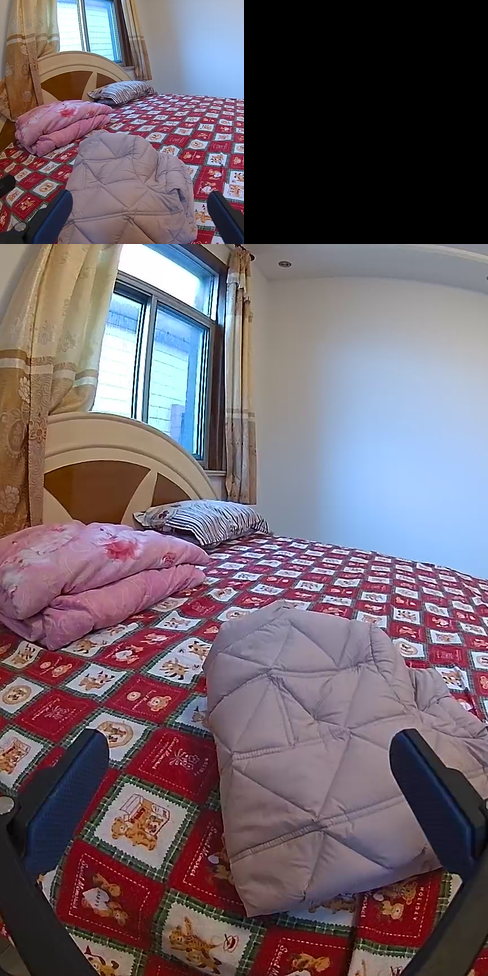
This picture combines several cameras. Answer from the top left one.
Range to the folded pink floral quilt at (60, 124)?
About 0.81 metres.

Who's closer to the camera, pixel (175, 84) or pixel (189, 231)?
Pixel (189, 231).

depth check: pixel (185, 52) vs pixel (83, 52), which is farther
Pixel (185, 52).

